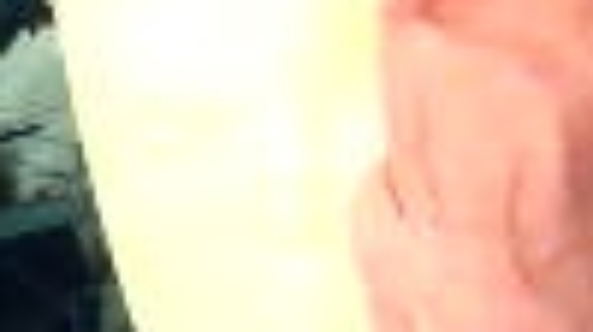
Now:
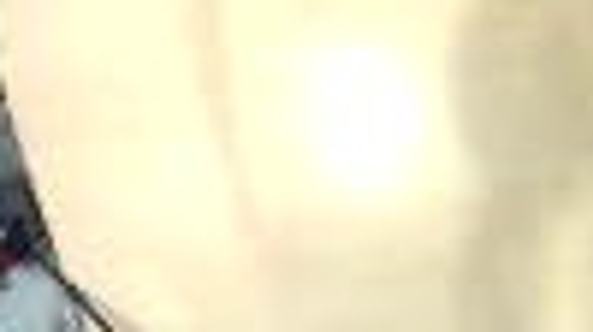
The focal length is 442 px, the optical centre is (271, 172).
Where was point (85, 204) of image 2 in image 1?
out of view
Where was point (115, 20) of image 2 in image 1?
out of view
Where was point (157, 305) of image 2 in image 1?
out of view
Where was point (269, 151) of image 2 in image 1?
out of view
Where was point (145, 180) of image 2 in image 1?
out of view
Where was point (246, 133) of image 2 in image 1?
out of view
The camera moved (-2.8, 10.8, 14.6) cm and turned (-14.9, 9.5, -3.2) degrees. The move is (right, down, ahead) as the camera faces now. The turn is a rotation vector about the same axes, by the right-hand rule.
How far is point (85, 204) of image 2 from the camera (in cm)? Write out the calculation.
Same point in image 1: out of view, so can't triangulate
Depth by eye ≈ 25.7 cm
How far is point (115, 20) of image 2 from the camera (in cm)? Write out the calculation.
Same point in image 1: out of view, so can't triangulate
Depth by eye ≈ 19.8 cm
